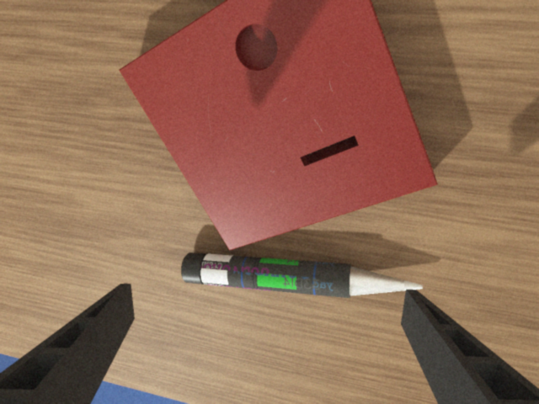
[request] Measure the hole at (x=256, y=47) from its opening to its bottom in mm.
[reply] 6
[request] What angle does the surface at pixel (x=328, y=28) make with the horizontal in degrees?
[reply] 0
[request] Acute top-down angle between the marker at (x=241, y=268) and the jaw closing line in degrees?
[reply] 6
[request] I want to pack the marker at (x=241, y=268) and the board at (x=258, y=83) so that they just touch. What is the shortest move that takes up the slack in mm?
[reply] 9
